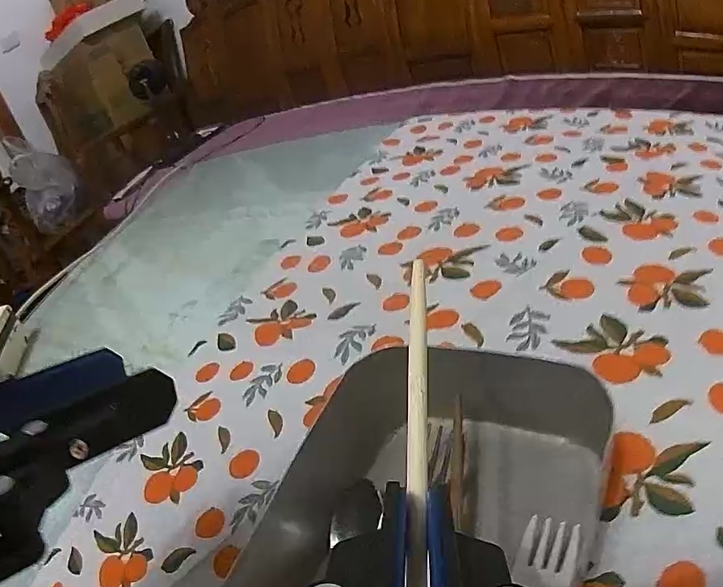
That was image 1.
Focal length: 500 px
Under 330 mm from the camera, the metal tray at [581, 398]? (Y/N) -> Y
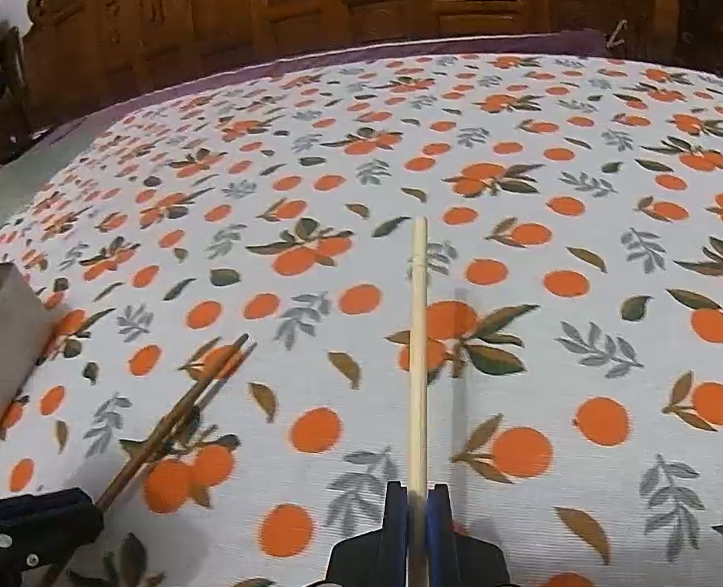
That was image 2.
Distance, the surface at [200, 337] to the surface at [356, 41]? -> roughly 1133 mm
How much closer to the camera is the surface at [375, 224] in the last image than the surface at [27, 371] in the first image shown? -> 255 mm
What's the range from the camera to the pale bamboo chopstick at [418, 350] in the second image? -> roughly 155 mm
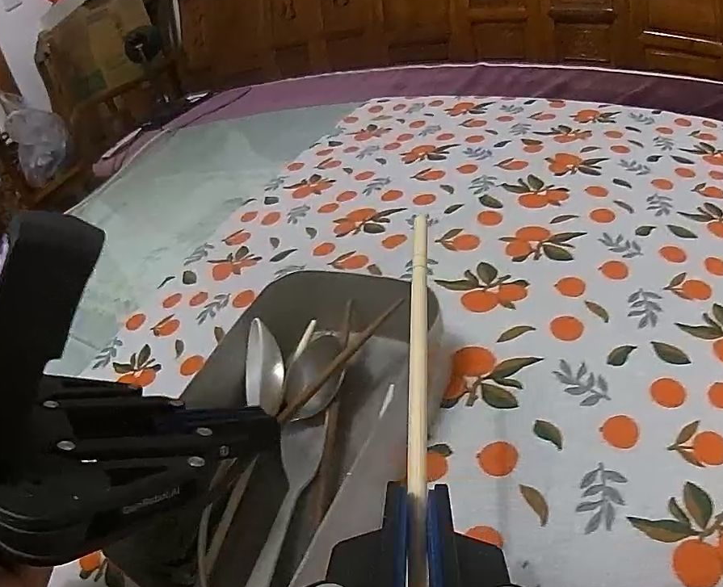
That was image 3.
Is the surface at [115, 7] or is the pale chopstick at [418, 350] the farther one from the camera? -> the surface at [115, 7]
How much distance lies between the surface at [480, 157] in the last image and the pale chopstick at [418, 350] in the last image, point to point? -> roughly 398 mm
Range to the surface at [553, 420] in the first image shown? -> roughly 209 mm
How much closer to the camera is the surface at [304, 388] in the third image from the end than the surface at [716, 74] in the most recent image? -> 545 mm
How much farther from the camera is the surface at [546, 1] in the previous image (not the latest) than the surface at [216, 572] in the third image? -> 716 mm
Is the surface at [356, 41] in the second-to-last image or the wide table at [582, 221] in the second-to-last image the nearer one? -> the wide table at [582, 221] in the second-to-last image
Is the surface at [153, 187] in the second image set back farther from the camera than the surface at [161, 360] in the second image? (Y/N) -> Y
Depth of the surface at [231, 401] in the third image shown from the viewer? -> roughly 297 mm
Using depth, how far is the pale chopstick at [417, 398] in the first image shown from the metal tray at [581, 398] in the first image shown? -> roughly 90 mm
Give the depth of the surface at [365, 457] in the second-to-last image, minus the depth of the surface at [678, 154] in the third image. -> -253 mm
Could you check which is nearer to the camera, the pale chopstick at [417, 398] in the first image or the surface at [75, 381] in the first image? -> the pale chopstick at [417, 398] in the first image
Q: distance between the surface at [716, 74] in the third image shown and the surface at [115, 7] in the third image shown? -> roughly 2047 mm
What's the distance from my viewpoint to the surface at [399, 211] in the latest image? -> roughly 452 mm
